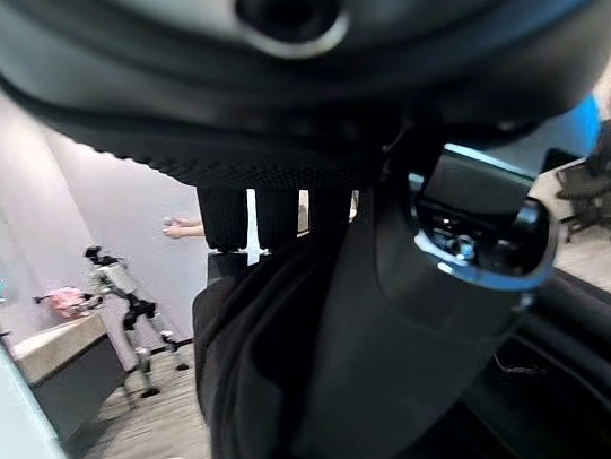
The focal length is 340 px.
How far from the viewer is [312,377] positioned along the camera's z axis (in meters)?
0.09

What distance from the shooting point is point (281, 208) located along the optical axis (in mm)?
137

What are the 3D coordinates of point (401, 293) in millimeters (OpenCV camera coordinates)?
(19, 13, 66)

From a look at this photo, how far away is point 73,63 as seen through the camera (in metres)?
0.06

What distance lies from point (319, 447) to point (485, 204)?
0.07 meters

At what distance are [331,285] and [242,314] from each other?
36mm

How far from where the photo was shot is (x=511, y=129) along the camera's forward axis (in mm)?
67

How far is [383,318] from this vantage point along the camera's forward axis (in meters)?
0.07

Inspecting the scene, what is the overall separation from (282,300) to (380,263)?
0.125ft

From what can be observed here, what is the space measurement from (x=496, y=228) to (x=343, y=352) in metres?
0.04

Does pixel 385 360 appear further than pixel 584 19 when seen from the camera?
Yes

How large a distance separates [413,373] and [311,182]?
0.06 meters

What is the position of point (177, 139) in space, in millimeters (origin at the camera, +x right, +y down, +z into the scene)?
(-25, -18, 71)

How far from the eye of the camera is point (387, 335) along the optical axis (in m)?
0.07

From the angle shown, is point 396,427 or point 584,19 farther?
point 396,427

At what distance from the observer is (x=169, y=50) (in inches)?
2.27

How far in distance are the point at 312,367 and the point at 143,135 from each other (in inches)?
2.58

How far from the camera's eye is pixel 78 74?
0.06 meters

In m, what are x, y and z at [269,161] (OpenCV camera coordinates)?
(-0.008, -0.014, 0.075)

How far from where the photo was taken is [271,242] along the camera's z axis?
14.1cm
